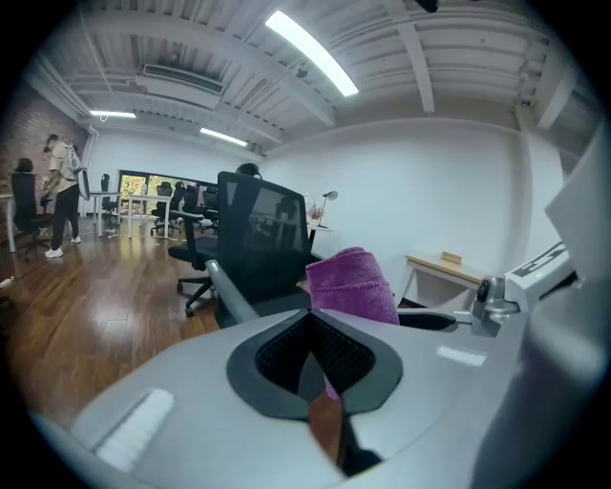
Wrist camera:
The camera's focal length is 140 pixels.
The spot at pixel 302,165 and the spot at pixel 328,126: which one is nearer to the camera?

the spot at pixel 328,126

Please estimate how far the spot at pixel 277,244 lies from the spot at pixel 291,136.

3.66 m

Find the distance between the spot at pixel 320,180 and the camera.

2.72 m

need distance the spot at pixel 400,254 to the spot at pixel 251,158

4.77 m

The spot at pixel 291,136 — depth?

3.18 m

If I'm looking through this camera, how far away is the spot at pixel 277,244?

0.65 m

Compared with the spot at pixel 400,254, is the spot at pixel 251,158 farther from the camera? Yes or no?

yes

